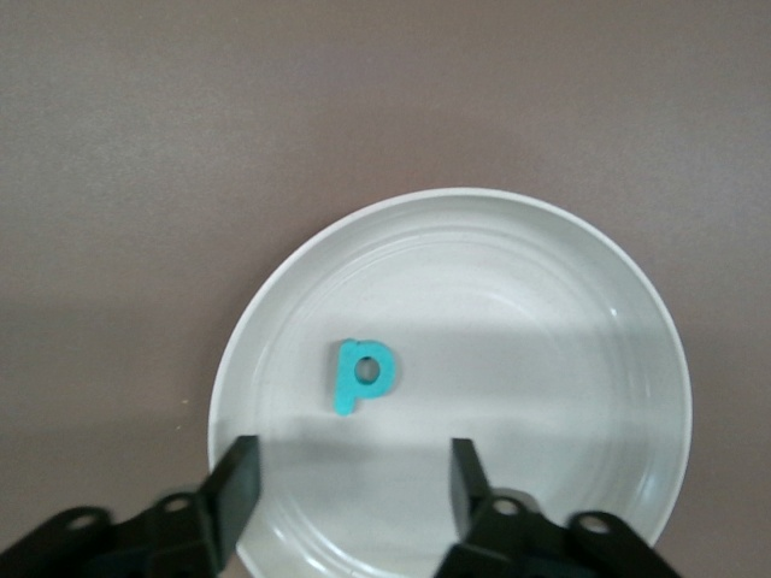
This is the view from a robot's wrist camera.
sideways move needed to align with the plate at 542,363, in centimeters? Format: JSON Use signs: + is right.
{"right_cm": 8.0}
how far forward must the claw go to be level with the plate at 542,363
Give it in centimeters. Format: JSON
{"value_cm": 4.5}
